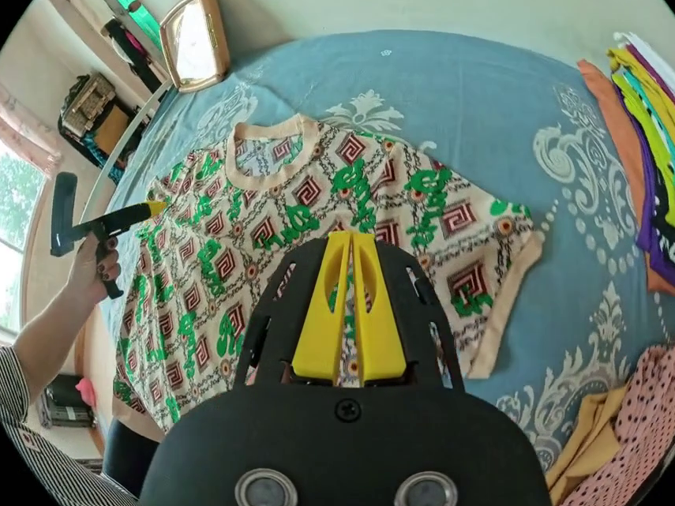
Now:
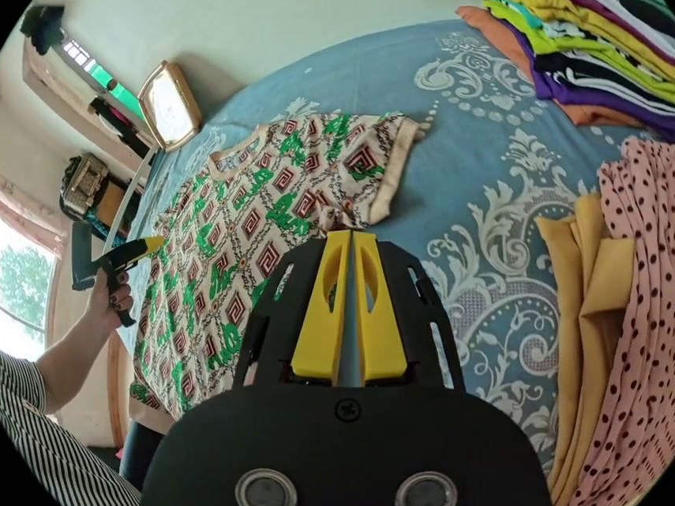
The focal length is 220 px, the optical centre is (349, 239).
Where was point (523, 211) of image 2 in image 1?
[578, 383]
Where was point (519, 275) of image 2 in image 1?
[547, 435]
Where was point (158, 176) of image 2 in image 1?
[165, 119]
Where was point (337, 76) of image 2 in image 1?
[431, 82]
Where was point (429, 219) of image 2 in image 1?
[513, 376]
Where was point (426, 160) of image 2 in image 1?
[533, 296]
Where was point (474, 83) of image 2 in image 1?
[592, 189]
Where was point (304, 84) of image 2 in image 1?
[379, 72]
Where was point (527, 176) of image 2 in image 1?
[597, 346]
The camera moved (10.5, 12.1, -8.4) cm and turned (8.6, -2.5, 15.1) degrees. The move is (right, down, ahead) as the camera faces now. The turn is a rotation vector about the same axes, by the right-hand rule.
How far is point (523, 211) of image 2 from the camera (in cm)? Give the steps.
In image 1: (578, 383)
Lens distortion: too large to triangulate
Depth ≈ 17.0 cm
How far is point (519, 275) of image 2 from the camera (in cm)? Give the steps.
In image 1: (547, 435)
Lens distortion: too large to triangulate
Depth ≈ 15.5 cm
